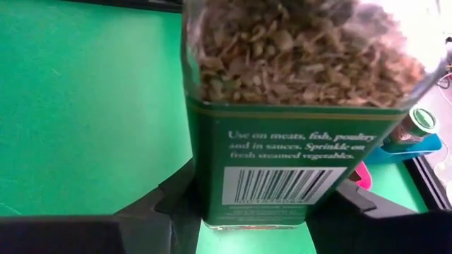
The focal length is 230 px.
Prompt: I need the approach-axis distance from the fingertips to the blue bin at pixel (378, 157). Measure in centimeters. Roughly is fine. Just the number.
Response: 21

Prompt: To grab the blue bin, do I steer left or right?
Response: right

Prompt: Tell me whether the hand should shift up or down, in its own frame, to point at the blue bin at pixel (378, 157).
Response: down

